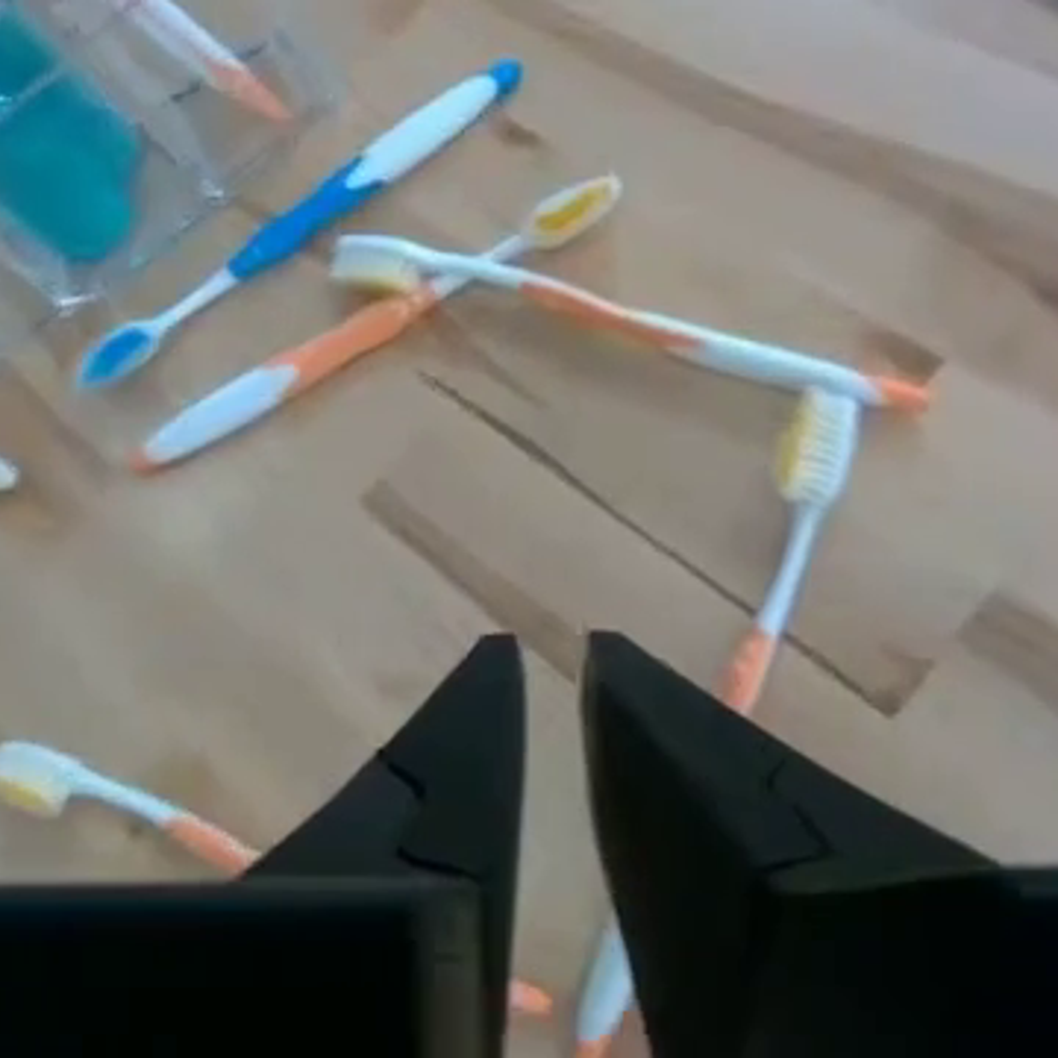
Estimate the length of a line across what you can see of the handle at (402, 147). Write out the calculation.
True span ≈ 11.7 cm
Endpoints: (233, 272), (515, 65)
Span in pixels = √((515 − 233)² + (272 − 65)²) = 350 px
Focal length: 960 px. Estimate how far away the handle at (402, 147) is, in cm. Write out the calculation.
Distance = focal length × true span / span in pixels = 960 × 11.7 / 350 = 32.1 cm
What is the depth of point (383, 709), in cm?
27.4
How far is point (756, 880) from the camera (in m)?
0.064
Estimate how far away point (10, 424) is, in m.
0.345
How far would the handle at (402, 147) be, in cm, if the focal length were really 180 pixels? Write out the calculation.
Distance = focal length × true span / span in pixels = 180 × 11.7 / 350 = 6.0 cm
